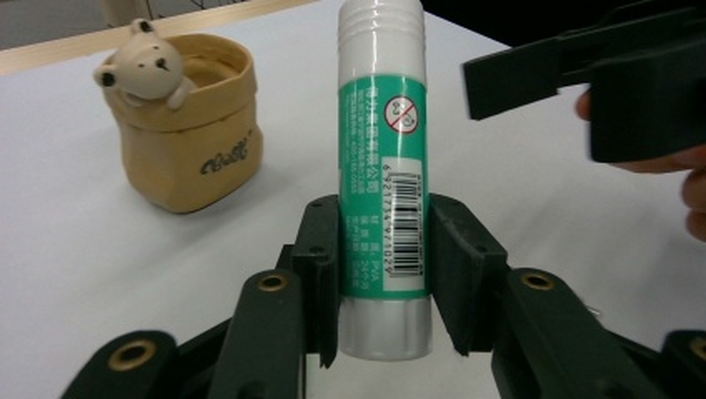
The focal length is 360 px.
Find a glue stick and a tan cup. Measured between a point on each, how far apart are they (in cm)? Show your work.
Glue stick: at (383, 190), depth ≈ 8.2 cm
Tan cup: at (192, 145), depth ≈ 18.9 cm
Gap in the image plane ≈ 9.5 cm
Depth gap = 18.9 − 8.2 = 10.7 cm
Total distance = √(gap in the image plane² + depth gap²) = √(9.5² + 10.7²) = 14.3 cm
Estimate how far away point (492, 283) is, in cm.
6.7
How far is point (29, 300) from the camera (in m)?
0.175
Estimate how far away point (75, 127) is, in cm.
26.5
